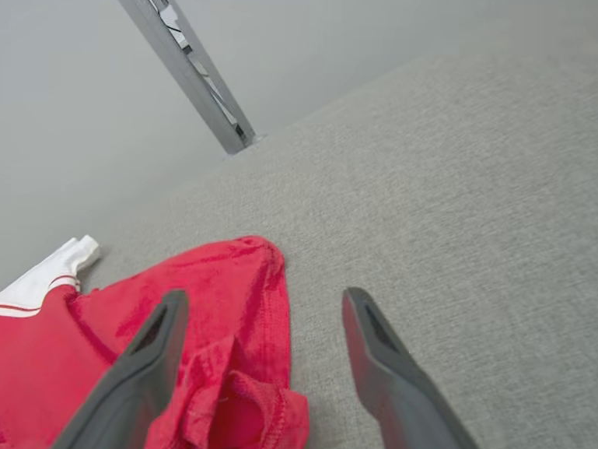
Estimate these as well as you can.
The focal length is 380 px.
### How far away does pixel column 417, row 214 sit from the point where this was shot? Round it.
about 0.25 m

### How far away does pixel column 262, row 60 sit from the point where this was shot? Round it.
about 0.64 m

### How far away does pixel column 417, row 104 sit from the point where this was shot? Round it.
about 0.33 m

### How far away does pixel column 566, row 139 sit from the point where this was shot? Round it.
about 0.24 m

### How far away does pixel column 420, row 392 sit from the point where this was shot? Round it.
about 0.07 m

